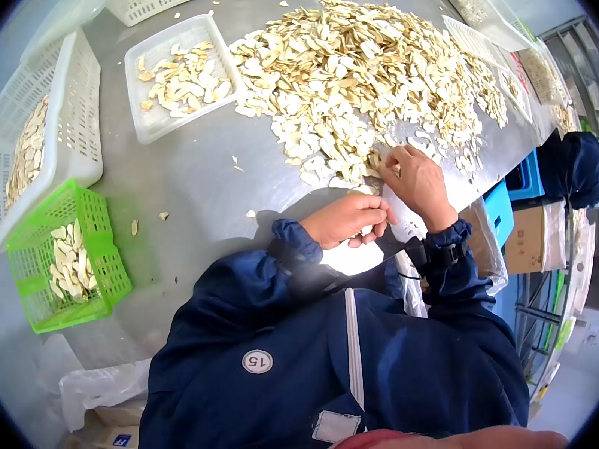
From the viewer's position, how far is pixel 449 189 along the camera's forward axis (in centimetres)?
42.4

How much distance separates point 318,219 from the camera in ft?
1.05

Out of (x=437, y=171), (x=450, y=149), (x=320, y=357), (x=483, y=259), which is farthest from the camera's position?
(x=483, y=259)

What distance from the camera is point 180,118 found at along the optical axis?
0.33 meters

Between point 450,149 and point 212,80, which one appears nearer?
point 212,80

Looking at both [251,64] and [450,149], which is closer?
[251,64]

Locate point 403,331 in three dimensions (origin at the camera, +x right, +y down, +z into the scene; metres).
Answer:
(0.112, 0.116, 0.212)

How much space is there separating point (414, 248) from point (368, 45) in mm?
362

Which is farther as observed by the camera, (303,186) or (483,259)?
(483,259)

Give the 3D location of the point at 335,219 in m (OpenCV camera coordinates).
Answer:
(0.049, -0.007, 0.311)

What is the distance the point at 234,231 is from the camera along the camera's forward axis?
0.36 metres

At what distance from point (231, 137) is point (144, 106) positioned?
0.19 metres

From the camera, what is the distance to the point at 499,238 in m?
0.72

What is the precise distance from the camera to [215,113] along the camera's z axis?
34.6 centimetres

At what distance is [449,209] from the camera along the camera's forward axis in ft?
0.94

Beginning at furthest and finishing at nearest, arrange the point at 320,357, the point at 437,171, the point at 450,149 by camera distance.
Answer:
the point at 450,149
the point at 437,171
the point at 320,357

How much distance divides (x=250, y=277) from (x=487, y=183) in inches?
24.13

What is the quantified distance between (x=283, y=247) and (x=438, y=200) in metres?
0.23

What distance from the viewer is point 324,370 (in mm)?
178

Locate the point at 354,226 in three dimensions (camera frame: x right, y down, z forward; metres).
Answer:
(0.075, 0.002, 0.312)

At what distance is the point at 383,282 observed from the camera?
447 millimetres

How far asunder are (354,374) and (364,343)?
0.111ft

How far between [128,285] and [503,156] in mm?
993
